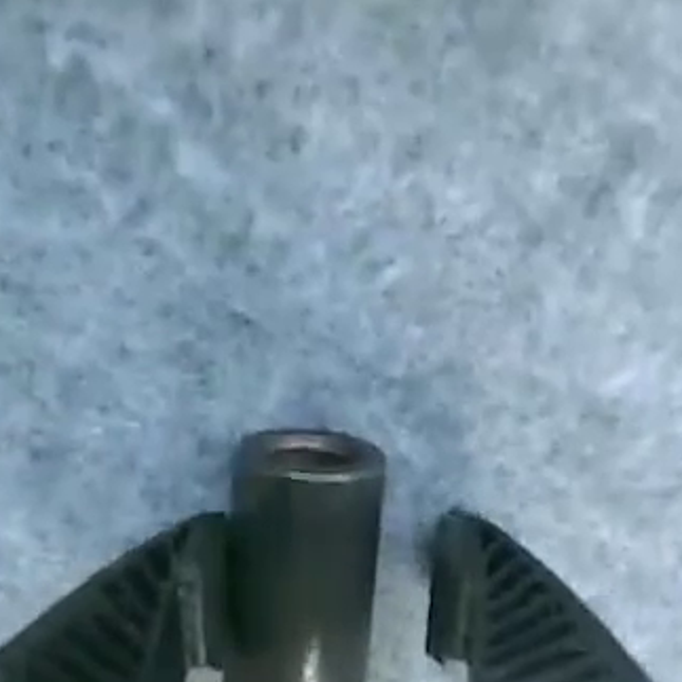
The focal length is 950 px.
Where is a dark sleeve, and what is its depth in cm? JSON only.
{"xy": [307, 588], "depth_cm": 11.7}
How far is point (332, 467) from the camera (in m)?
0.118
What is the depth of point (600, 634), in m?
0.102
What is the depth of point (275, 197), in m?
0.123
